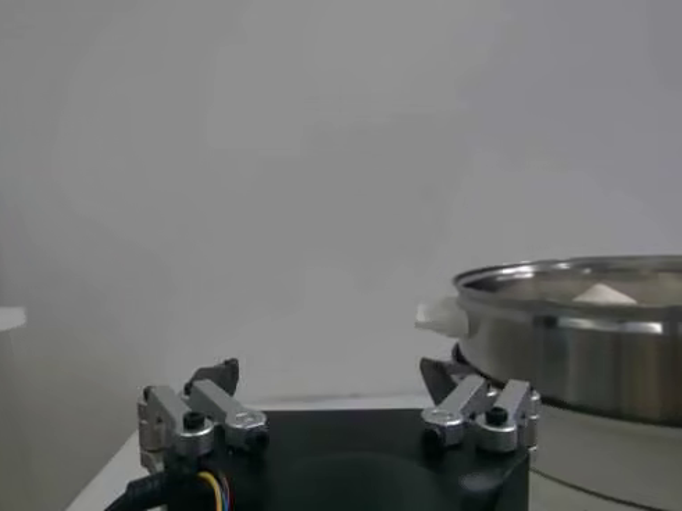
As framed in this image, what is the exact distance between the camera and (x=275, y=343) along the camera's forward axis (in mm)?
724

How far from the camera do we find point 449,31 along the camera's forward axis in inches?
26.64

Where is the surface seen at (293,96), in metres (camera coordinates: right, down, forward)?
(-0.072, -0.237, 0.681)

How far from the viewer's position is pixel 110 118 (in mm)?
677

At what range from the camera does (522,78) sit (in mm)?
688

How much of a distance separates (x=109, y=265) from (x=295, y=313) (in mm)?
307

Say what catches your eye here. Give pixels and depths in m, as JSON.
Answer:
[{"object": "steamer wall", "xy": [609, 354], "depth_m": 0.285}]

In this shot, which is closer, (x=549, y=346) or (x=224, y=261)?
(x=549, y=346)

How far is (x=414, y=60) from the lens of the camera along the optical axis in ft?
2.232

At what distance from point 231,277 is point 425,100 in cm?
39.8

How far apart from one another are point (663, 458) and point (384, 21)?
0.619m

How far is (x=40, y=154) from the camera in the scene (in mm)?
680

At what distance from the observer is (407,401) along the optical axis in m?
0.705

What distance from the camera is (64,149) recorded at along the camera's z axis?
68.0 cm

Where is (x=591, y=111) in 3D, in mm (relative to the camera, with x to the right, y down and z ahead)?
(366, -211, 697)

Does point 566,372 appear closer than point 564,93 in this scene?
Yes

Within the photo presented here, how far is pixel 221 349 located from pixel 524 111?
1.930 feet
